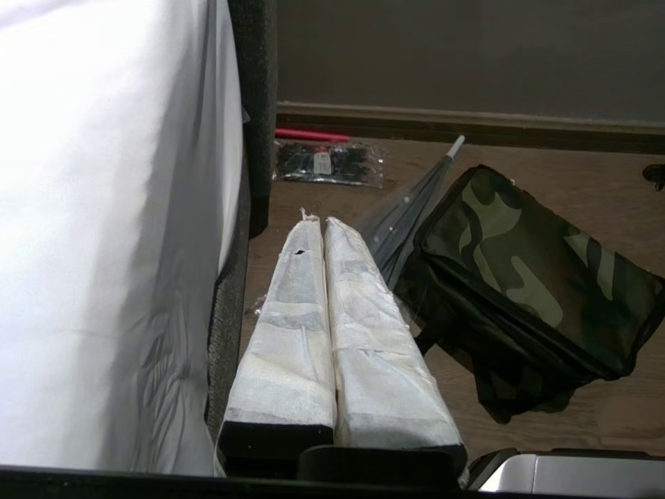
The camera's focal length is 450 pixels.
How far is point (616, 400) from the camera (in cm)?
73.1
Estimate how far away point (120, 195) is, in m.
0.23
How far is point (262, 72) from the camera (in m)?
0.50
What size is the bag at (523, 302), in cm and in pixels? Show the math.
Real size: about 28.2 cm
Opposite edges: (476, 377), (572, 226)
Apparent size = sqrt((572 - 476)^2 + (377 - 226)^2) = 179 px
